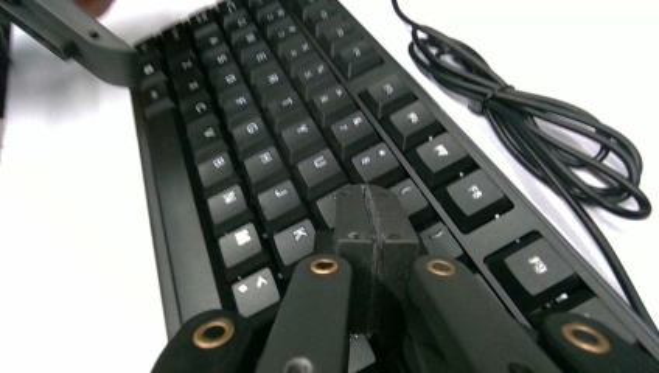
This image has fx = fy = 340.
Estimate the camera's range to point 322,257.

Somewhere near 7.1 cm.

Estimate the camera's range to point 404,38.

Somewhere near 18.9 cm.

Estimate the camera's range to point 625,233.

Somewhere near 11.6 cm.

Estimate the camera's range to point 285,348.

Somewhere near 4.9 cm.

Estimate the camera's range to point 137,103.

Somewhere near 18.2 cm.

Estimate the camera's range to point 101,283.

Somewhere near 14.8 cm.

